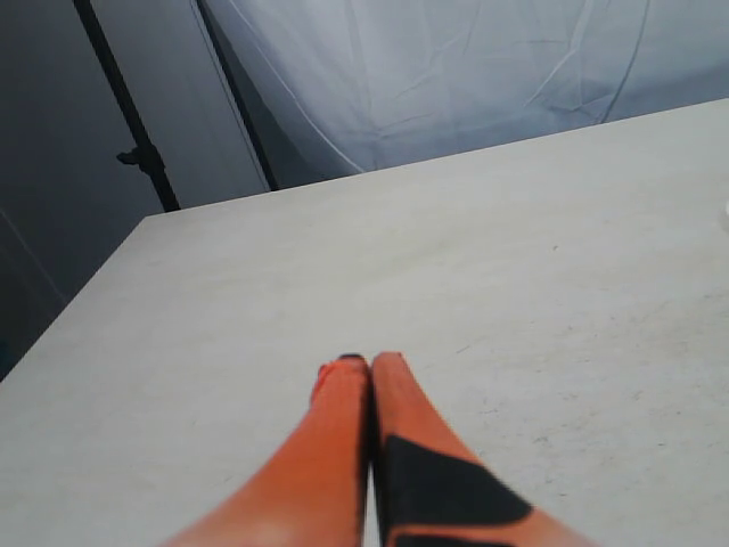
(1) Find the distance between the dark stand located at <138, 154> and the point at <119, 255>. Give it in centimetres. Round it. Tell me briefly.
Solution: About 19 centimetres, straight-line.
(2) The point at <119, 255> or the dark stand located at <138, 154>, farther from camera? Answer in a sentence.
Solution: The dark stand located at <138, 154> is the more distant one.
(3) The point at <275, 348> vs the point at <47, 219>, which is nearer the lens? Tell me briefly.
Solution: the point at <275, 348>
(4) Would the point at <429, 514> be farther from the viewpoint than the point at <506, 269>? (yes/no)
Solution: no
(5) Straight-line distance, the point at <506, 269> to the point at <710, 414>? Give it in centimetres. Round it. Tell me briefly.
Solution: Roughly 19 centimetres.
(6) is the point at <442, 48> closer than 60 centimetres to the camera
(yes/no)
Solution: no
